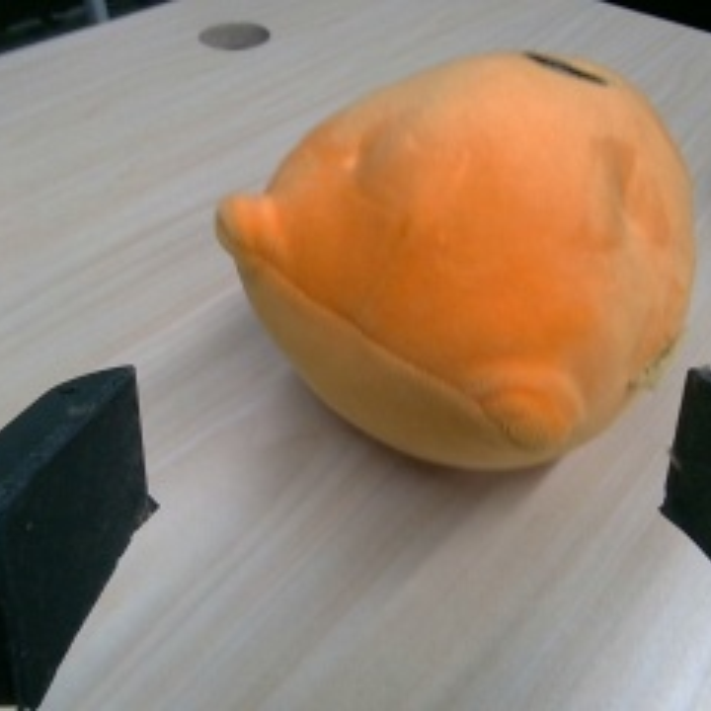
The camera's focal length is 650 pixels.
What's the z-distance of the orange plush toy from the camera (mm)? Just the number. 147
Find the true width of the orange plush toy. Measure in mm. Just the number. 121
